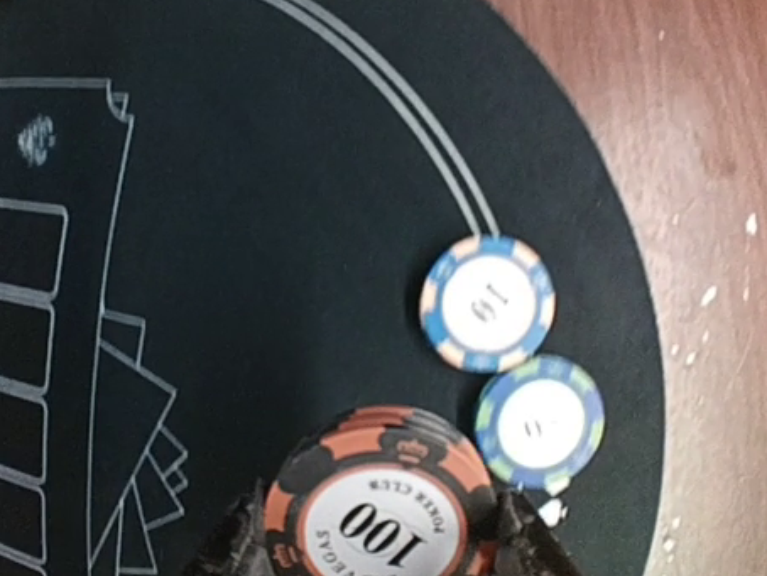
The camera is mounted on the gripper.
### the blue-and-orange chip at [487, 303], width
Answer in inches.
1.6 in

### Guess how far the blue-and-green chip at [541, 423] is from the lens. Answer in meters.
0.159 m

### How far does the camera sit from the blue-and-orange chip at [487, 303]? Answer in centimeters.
16.5 cm

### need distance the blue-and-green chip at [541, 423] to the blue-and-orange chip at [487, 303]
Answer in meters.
0.040 m

